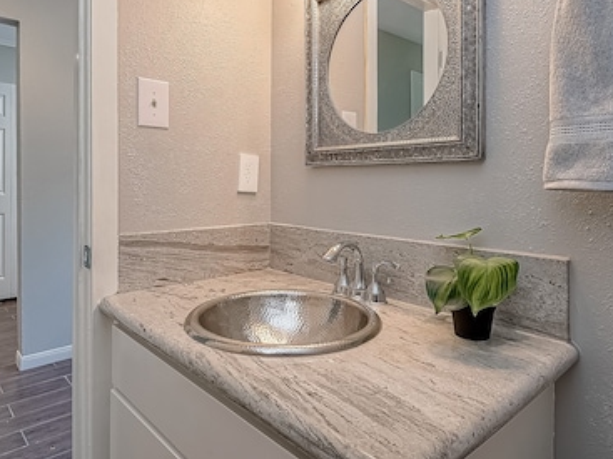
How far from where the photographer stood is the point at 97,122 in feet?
3.50

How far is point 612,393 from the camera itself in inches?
32.3

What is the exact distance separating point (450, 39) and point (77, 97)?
92 centimetres

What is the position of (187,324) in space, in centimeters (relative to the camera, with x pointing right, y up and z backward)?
(-24, -18, -89)

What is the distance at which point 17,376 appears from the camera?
2467mm

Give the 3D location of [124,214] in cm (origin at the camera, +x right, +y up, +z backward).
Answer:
(-48, 4, -115)

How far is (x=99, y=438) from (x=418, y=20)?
1.31 meters

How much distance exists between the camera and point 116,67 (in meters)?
1.08

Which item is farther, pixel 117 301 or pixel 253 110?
pixel 253 110

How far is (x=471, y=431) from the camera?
57 cm

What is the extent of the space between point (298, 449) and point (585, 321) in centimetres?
58

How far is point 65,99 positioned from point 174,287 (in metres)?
2.00

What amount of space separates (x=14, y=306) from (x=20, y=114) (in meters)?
2.03

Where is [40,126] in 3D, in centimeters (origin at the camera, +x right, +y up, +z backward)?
(-158, 62, -251)

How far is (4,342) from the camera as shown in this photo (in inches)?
115

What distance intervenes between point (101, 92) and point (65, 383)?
1953 millimetres

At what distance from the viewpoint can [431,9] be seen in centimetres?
99

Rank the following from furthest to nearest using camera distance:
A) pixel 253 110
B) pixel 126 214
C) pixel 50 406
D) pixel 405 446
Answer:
pixel 50 406, pixel 253 110, pixel 126 214, pixel 405 446

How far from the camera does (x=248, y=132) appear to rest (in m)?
1.39

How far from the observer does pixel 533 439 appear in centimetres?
83

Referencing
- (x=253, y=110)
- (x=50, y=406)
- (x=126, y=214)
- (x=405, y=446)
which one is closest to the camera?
(x=405, y=446)

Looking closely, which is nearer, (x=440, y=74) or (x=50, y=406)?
(x=440, y=74)
